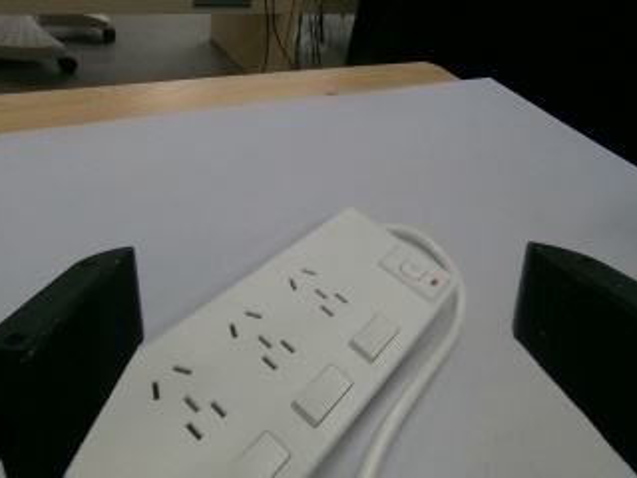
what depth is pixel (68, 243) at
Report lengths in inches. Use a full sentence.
The camera is separated from pixel (68, 243) by 9.6 inches.
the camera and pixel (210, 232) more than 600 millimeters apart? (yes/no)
No.
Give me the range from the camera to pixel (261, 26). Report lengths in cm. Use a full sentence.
From where the picture was taken, pixel (261, 26) is about 156.4 centimeters away.
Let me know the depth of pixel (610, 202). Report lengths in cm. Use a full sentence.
The distance between the lens and pixel (610, 202) is 44.1 centimeters.
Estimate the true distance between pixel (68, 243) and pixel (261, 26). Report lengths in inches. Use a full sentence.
The vector from pixel (68, 243) to pixel (261, 26) has a length of 60.4 inches.
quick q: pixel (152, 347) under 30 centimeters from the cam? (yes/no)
Yes.
